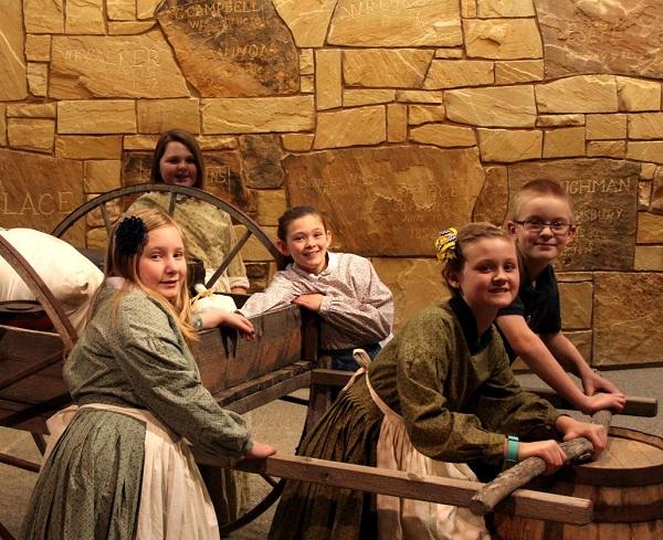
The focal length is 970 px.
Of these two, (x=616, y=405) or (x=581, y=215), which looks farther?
(x=581, y=215)

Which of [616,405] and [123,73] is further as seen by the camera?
[123,73]

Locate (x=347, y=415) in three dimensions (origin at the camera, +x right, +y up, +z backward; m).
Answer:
(0.03, -0.31, -2.08)

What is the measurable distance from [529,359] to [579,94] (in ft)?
8.28

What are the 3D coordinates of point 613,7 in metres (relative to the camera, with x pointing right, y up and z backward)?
(1.27, 1.19, -4.36)

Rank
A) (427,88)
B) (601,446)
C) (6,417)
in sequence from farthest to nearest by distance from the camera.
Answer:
(427,88)
(6,417)
(601,446)

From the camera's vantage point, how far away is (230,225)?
337cm

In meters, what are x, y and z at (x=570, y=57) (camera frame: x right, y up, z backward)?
(1.08, 0.96, -4.36)

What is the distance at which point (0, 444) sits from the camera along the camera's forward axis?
11.9 ft

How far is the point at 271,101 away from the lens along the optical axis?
4.40m

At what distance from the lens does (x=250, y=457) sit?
185cm

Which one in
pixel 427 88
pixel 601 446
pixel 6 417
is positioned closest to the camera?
pixel 601 446

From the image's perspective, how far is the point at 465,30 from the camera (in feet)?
14.2

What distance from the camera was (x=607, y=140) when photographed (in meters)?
4.41

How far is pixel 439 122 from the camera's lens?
439 centimetres

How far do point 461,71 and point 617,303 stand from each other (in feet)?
4.24

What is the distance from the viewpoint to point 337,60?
4.36 meters

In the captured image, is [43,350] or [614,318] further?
[614,318]

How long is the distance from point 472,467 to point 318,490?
1.13ft

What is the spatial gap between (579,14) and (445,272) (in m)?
2.75

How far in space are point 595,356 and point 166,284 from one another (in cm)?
302

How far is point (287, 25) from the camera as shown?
4.35 metres

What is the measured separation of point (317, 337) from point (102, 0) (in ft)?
8.11
